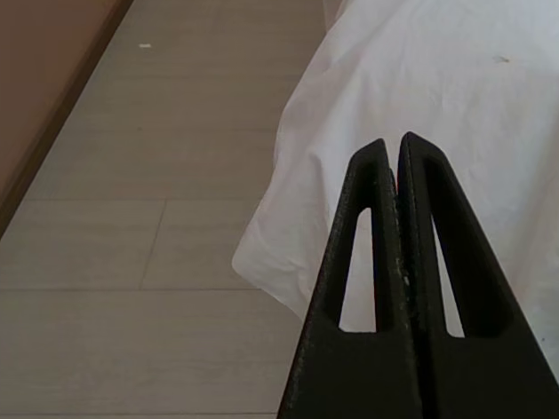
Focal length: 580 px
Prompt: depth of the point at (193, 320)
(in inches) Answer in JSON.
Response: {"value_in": 34.4}

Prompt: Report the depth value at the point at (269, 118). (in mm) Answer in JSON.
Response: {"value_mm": 1181}

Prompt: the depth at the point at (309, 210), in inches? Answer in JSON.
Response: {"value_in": 15.4}

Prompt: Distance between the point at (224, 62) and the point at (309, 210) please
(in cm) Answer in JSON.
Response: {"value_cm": 101.3}

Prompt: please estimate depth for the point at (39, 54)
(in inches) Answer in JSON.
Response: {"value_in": 44.8}

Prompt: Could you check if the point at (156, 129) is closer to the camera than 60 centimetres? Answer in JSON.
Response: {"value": false}

